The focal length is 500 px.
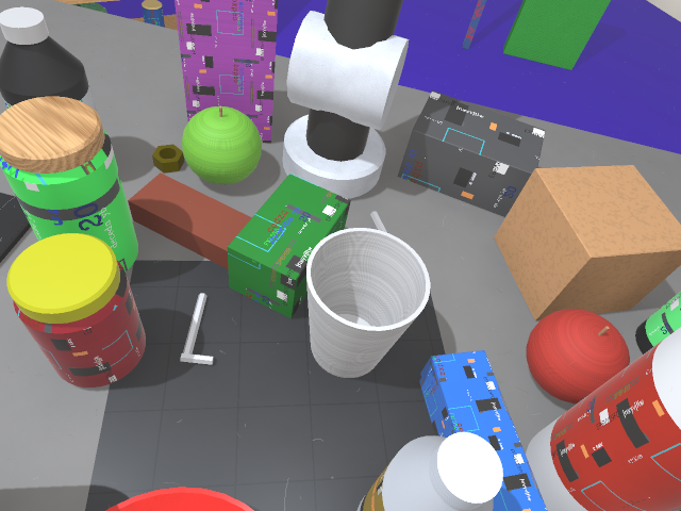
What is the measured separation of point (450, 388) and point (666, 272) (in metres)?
0.225

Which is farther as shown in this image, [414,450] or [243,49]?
[243,49]

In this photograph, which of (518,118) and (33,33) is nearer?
(33,33)

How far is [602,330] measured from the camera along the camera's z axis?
36.2 centimetres

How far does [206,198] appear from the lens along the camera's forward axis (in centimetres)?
44.8

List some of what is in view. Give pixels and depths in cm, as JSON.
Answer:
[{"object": "box", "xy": [471, 153], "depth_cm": 48.8}, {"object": "cup", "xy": [364, 295], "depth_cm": 40.2}, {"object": "bottle", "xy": [438, 476], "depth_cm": 21.8}, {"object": "hex key", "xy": [193, 335], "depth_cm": 38.6}]

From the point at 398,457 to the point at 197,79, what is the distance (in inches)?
15.24

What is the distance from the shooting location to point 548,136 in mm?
632

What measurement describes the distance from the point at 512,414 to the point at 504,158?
0.790 ft

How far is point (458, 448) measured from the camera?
225 mm

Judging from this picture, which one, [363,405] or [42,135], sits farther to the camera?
[363,405]

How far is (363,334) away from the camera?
1.027ft

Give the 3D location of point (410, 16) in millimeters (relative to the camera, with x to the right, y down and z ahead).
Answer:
(371, -1272, 2661)

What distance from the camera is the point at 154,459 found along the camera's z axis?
1.095 ft

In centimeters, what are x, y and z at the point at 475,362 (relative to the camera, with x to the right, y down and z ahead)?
(10.0, 7.9, 37.1)

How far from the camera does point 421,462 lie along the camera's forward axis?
0.789 ft

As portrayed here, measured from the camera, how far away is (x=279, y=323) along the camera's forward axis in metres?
0.411

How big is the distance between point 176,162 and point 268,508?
32.5 cm
